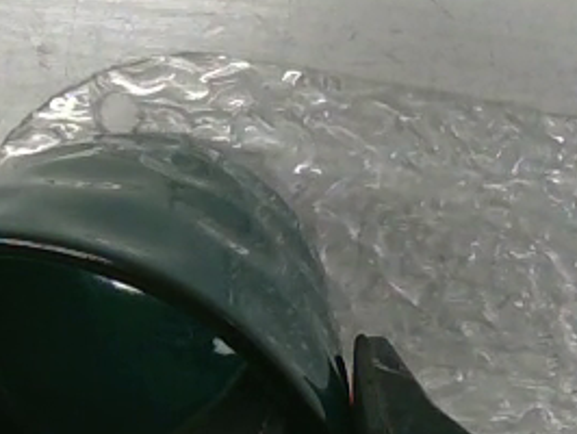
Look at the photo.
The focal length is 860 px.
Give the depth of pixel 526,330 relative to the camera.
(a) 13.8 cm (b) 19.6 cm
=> (b)
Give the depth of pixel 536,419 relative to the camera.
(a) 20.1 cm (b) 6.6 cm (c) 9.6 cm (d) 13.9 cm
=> (a)
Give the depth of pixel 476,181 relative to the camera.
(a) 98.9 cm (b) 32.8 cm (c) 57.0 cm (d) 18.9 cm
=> (d)
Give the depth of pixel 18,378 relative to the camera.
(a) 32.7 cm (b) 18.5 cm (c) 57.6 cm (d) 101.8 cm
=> (b)
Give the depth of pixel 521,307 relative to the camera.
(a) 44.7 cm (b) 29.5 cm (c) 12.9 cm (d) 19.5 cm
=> (d)
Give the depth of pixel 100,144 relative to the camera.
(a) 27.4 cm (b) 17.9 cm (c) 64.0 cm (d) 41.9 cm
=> (b)
